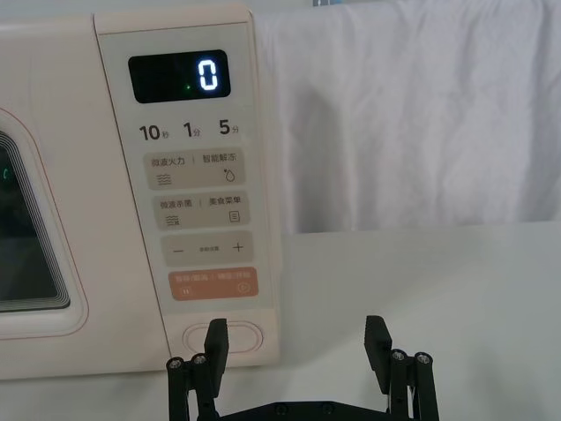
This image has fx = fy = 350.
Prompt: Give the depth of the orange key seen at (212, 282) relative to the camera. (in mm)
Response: 234 mm

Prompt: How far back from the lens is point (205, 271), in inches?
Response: 9.1 in

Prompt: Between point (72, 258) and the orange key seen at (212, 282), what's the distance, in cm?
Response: 9.4 cm

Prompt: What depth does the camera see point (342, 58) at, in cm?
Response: 49.6 cm

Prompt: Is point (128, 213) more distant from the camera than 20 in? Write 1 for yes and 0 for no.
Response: 0

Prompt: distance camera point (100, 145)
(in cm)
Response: 20.1 cm

